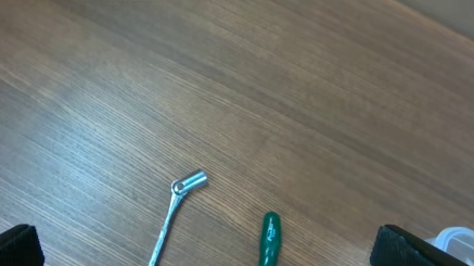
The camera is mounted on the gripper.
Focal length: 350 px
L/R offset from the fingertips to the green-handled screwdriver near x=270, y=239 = right 0.057m
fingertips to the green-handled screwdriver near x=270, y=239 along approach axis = 0.173m
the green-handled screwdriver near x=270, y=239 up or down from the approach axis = down
